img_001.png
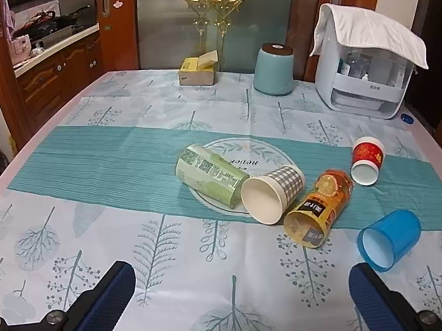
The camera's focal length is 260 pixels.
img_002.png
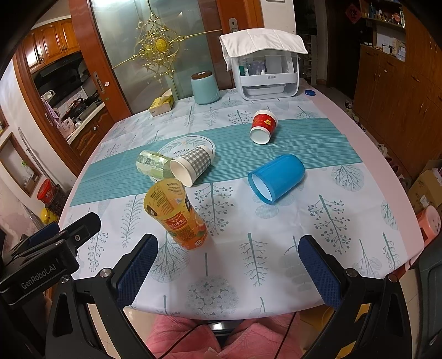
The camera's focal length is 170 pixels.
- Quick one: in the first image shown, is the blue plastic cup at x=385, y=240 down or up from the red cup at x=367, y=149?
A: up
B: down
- B
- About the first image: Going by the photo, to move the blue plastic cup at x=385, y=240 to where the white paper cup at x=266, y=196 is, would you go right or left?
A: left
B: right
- A
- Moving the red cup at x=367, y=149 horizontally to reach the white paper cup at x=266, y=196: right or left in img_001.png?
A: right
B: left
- B
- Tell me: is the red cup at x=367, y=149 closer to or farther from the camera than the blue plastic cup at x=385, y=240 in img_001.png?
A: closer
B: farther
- B
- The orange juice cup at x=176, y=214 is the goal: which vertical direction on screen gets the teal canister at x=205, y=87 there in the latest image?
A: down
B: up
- A
